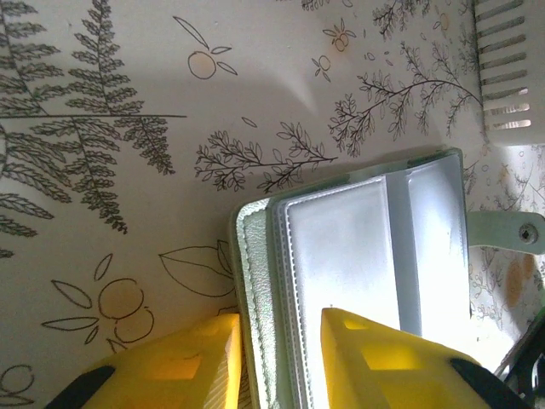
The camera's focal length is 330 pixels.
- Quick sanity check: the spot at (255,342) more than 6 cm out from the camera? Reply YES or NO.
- YES
